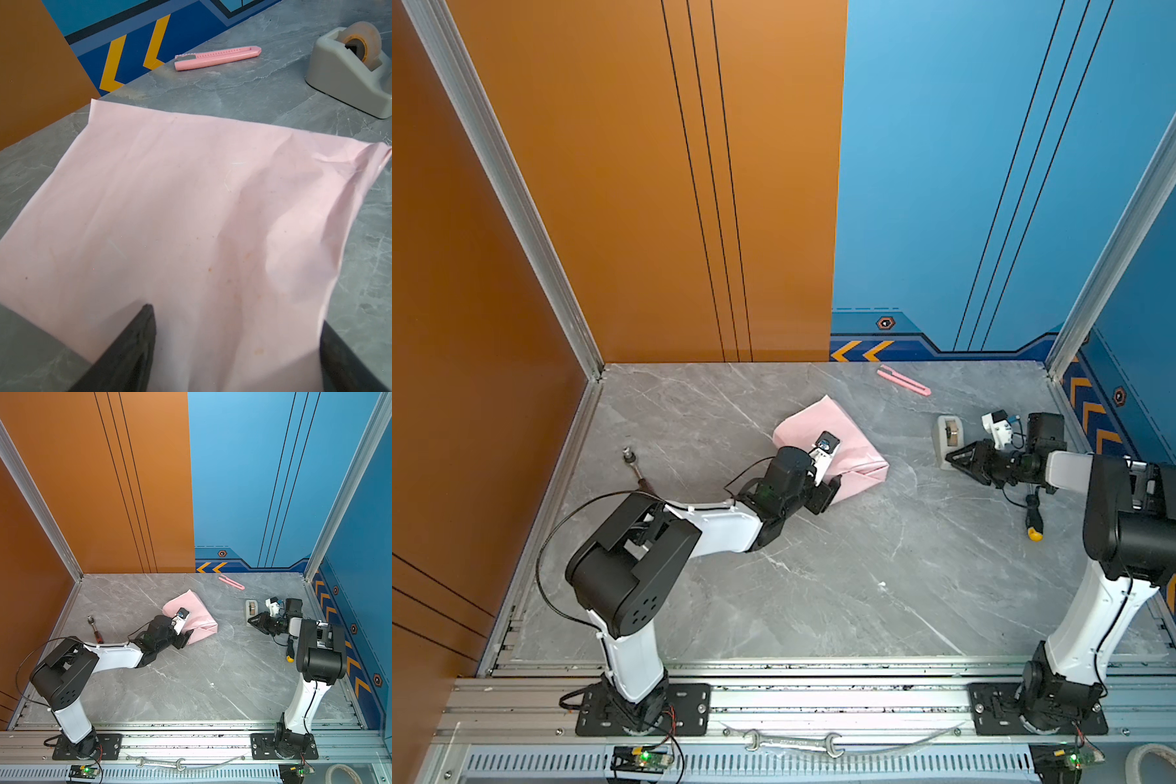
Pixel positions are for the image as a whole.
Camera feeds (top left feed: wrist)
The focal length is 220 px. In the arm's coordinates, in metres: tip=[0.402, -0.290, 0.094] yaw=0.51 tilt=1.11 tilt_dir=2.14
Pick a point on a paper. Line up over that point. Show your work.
Paper: at (187, 210)
Spot straight below the gripper: (226, 319)
Error right in the image: about -0.020 m
Error up in the image: about 0.052 m
Image right, in the arm's axes = (cos(yaw), sin(yaw)) = (cos(0.51), sin(0.51)) = (0.873, 0.488)
Image up, in the arm's axes = (-sin(yaw), cos(yaw)) = (-0.488, 0.873)
Move = error right * image right + error up * image up = -0.020 * (0.873, 0.488) + 0.052 * (-0.488, 0.873) = (-0.043, 0.036) m
Goal = tip + move = (0.402, -0.290) + (-0.043, 0.036) = (0.359, -0.254) m
Length of the move = sqrt((-0.043)^2 + 0.036^2) = 0.056 m
Already lined up (within 0.02 m)? 0.056 >= 0.02, so no
